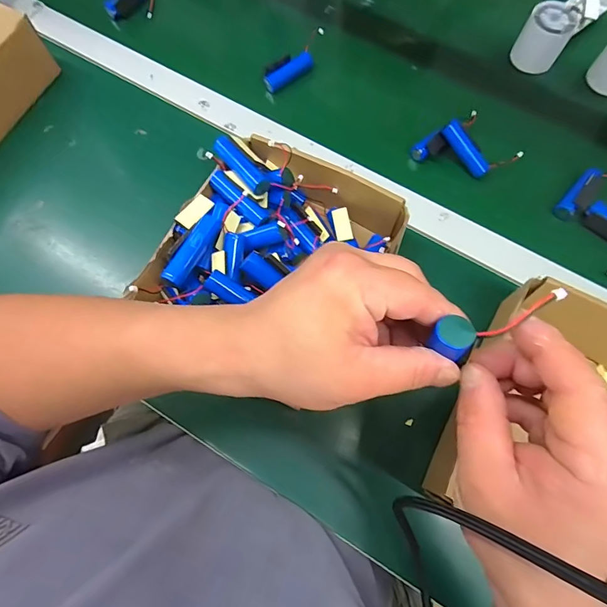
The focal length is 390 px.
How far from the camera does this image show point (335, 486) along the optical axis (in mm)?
359

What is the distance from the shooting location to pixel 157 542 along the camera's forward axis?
0.22m

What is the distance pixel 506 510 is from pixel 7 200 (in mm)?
547

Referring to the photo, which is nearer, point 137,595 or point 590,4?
point 137,595

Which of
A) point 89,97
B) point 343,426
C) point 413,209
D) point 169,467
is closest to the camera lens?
point 169,467

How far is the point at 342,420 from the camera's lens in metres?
0.37

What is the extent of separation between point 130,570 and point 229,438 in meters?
0.18

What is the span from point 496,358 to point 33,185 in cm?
50.0

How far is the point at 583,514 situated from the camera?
142 millimetres

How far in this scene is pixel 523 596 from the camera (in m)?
0.17

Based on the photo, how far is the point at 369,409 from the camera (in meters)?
0.36

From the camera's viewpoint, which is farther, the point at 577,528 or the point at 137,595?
the point at 137,595

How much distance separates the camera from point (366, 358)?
178 millimetres

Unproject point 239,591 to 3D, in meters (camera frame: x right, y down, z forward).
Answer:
(-0.037, 0.168, 0.229)

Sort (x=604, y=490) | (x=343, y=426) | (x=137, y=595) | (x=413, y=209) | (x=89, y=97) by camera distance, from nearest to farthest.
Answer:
(x=604, y=490) → (x=137, y=595) → (x=343, y=426) → (x=413, y=209) → (x=89, y=97)

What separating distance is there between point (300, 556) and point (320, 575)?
0.057 ft

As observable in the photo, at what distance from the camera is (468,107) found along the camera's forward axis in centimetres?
91.9

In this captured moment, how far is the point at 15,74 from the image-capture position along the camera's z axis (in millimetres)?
439

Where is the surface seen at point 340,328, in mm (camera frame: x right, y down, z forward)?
(16, 11, 171)

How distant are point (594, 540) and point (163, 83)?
559 millimetres

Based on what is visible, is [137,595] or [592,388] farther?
[137,595]

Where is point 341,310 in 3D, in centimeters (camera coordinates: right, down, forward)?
(1.6, 0.3, 17.0)
